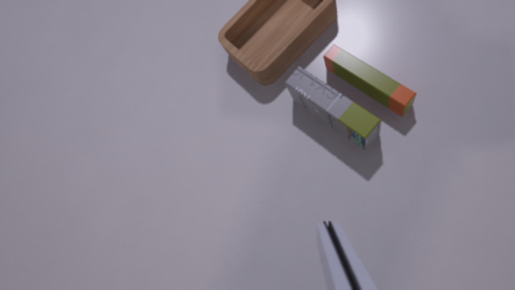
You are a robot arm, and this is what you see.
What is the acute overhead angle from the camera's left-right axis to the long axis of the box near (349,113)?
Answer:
43 deg
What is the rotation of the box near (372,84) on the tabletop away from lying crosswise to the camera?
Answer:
43 deg
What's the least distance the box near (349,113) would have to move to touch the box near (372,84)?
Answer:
1.9 centimetres
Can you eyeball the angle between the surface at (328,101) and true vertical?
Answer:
90 deg
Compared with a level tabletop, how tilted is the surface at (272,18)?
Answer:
0 deg
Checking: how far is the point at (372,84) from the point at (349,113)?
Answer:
3.2 centimetres
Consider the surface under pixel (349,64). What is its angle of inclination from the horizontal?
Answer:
1 deg
